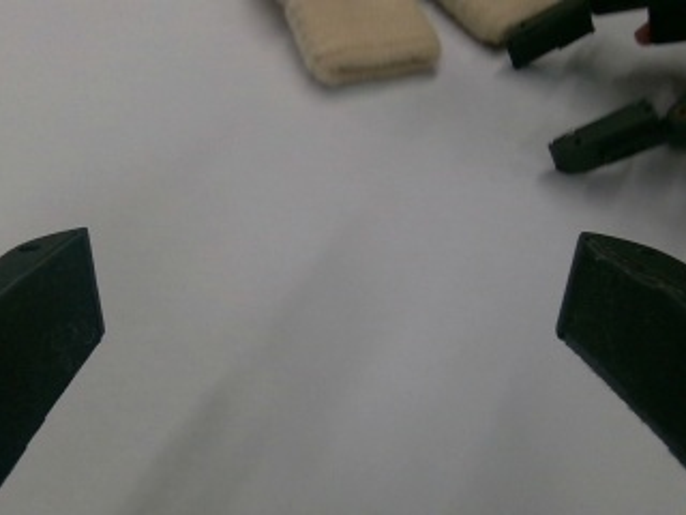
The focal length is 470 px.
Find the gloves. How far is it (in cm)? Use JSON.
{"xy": [361, 35], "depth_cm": 22.5}
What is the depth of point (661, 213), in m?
0.21
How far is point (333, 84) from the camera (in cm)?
23.0
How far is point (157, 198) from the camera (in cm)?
19.3
